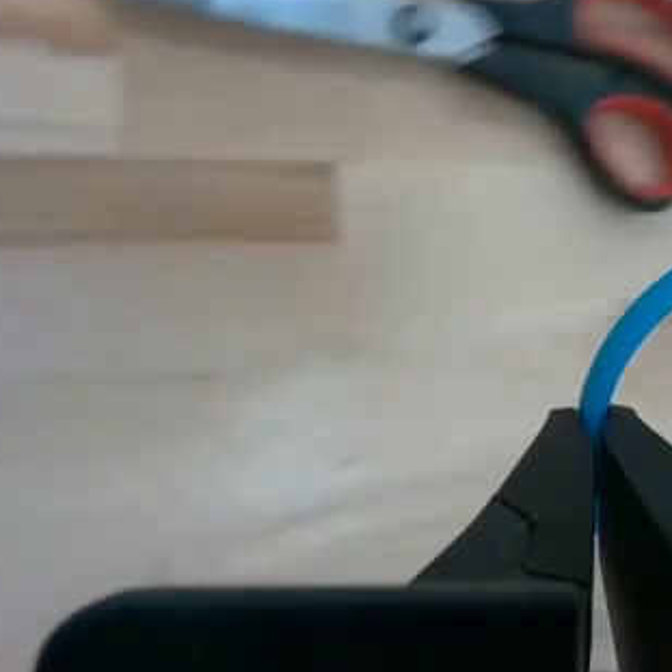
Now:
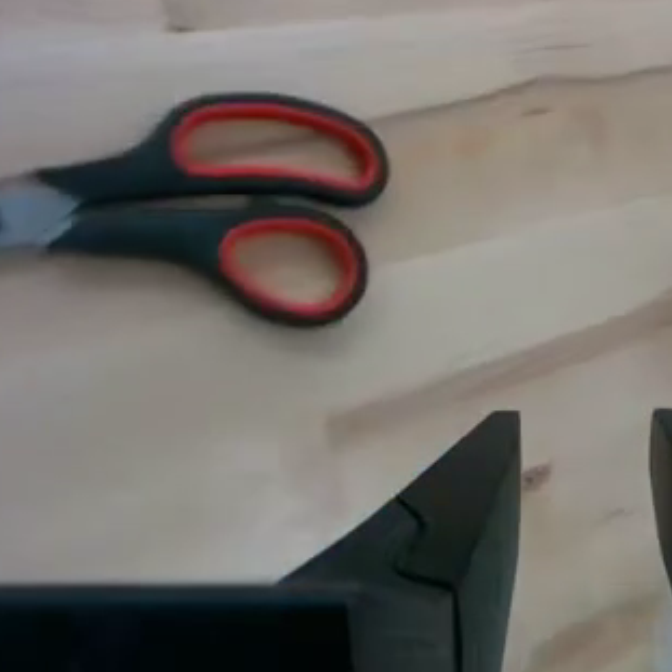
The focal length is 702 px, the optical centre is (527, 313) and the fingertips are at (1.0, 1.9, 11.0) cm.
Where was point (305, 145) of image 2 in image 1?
[670, 42]
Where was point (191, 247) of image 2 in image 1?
[564, 104]
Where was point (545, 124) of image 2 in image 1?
out of view
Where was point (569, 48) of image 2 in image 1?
out of view
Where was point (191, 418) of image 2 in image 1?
[524, 262]
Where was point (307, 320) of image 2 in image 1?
[637, 203]
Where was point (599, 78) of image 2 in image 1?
out of view
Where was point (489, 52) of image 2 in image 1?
out of view
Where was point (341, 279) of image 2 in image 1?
[669, 174]
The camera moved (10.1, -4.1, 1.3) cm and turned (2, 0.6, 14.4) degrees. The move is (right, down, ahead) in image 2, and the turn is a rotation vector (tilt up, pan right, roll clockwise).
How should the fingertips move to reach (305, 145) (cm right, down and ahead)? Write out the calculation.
Match in image 1: (670, 42)
Lens distortion: small
Without the rotation = (670, 42) rotated by (-2, -0.6, -14.4) degrees = (593, 44)
Shift in x = 593 − 305 = 288 px
Pixels from centre = 593 − 527 = 66 px
Depth = (focal length × move right − pixels from centre × move ahead) ÷ shift = (702 × 10.1 − 66 × 1.3) ÷ 288 = (7090.2 − 85.8) ÷ 288 = 7004.4 ÷ 288 = 24.3 cm
Right of the camera = (x − centre x) × depth ÷ focal length = (305 − 527) × 24.3 ÷ 702 = -7.7 cm
Down from the camera = (y − centre y) × depth ÷ focal length = (145 − 313) × 24.3 ÷ 702 = -5.8 cm
From the fingertips = (right, down, depth) − fingertips = (-7.7, -5.8, 24.3) − (1.0, 1.9, 11.0) = (-8.7, -7.7, 13.3) cm
Would closing now pinch that exact spot? no
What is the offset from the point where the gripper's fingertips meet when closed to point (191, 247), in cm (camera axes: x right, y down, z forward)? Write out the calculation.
Match in image 1: (564, 104)
Lens distortion: small
Without the rotation = (564, 104) rotated by (-2, -0.6, -14.4) degrees = (507, 129)
Shift in x = 507 − 191 = 316 px
Pixels from centre = 507 − 527 = -20 px
Depth = (focal length × move right − pixels from centre × move ahead) ÷ shift = (702 × 10.1 − (-20) × 1.3) ÷ 316 = (7090.2 − (-26)) ÷ 316 = 7116.2 ÷ 316 = 22.5 cm
Right of the camera = (x − centre x) × depth ÷ focal length = (191 − 527) × 22.5 ÷ 702 = -10.8 cm
Down from the camera = (y − centre y) × depth ÷ focal length = (247 − 313) × 22.5 ÷ 702 = -2.1 cm
From the fingertips = (right, down, depth) − fingertips = (-10.8, -2.1, 22.5) − (1.0, 1.9, 11.0) = (-11.8, -4.0, 11.5) cm
Would closing now pinch that exact spot? no
